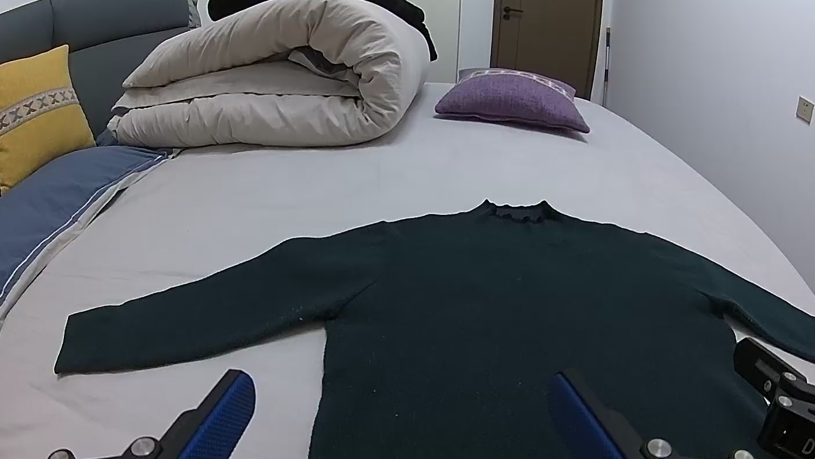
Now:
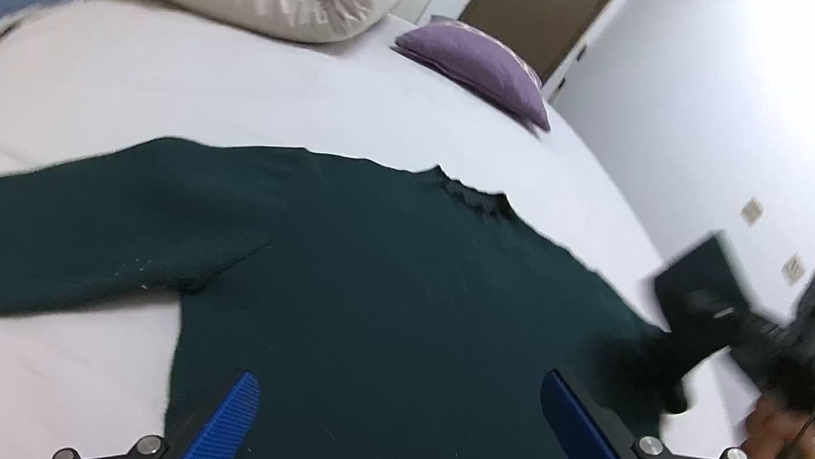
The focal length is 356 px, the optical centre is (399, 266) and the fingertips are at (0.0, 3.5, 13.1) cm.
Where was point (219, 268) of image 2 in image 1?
[345, 301]
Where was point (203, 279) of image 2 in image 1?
[337, 309]
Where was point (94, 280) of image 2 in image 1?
[269, 323]
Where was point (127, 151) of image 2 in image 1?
[267, 253]
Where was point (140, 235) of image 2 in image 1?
[291, 295]
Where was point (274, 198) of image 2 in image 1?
[371, 257]
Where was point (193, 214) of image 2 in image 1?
[322, 277]
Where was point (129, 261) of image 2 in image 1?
[288, 310]
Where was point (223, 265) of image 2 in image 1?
[348, 299]
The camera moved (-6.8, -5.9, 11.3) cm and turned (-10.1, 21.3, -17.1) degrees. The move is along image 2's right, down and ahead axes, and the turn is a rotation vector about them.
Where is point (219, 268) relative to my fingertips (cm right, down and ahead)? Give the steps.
Same point in image 1: (345, 301)
Lens distortion: significant, but it mostly cancels in the depth
Corrected for the turn = (345, 301) rotated by (10.1, -21.3, 17.1) degrees = (196, 197)
Parallax in y = 197 - 268 = -71 px
Pixels from centre = 197 - 266 = -69 px
Depth = (focal length * move down - pixels from centre * move ahead) / parallax = (356 * (-5.9) - (-69) * 11.3) / (-71) = (-2100.4 - (-779.7)) / (-71) = -1320.7 / (-71) = 18.6 cm
Right of the camera: about -10.3 cm
Down from the camera: about 0.1 cm
From the fingertips = (right, down, depth) - fingertips = (-10.3, 0.1, 18.6) - (0.0, 3.5, 13.1) = (-10.3, -3.4, 5.5) cm
Between the fingers? no
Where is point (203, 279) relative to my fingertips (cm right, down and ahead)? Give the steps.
Same point in image 1: (337, 309)
Lens distortion: significant, but it mostly cancels in the depth
Corrected for the turn = (337, 309) rotated by (10.1, -21.3, 17.1) degrees = (183, 203)
Parallax in y = 203 - 279 = -76 px
Pixels from centre = 203 - 266 = -63 px
Depth = (focal length * move down - pixels from centre * move ahead) / parallax = (356 * (-5.9) - (-63) * 11.3) / (-76) = (-2100.4 - (-711.9)) / (-76) = -1388.5 / (-76) = 18.3 cm
Right of the camera: about -11.3 cm
Down from the camera: about 0.8 cm
From the fingertips = (right, down, depth) - fingertips = (-11.3, 0.8, 18.3) - (0.0, 3.5, 13.1) = (-11.3, -2.7, 5.2) cm
Between the fingers? no
